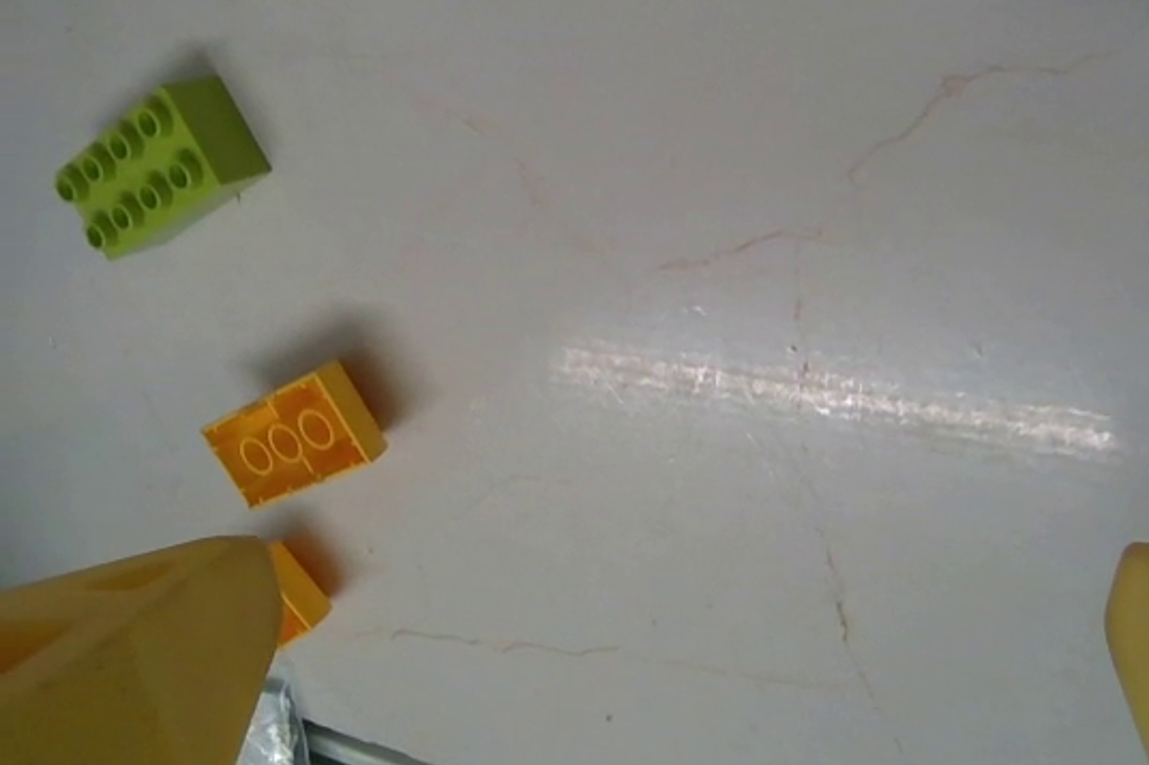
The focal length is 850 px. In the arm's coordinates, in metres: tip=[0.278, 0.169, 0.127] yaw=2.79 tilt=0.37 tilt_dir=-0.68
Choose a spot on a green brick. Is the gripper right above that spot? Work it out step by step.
Green brick: at (178, 153)
Spot straight below the gripper: (865, 269)
Offset right in the image ≈ -0.190 m
Offset up in the image ≈ 0.018 m
Image right, in the arm's axes = (cos(yaw), sin(yaw)) = (cos(2.79), sin(2.79)) = (-0.939, 0.344)
Image up, in the arm's axes = (-sin(yaw), cos(yaw)) = (-0.344, -0.939)
Move = offset right * image right + offset up * image up = -0.190 * (-0.939, 0.344) + 0.018 * (-0.344, -0.939) = (0.172, -0.082) m
New position = tip + move = (0.278, 0.169) + (0.172, -0.082) = (0.450, 0.087) m
Distance to move = sqrt(0.172^2 + (-0.082)^2) = 0.191 m
Lined up (within 0.02 m)? 0.191 >= 0.02, so no
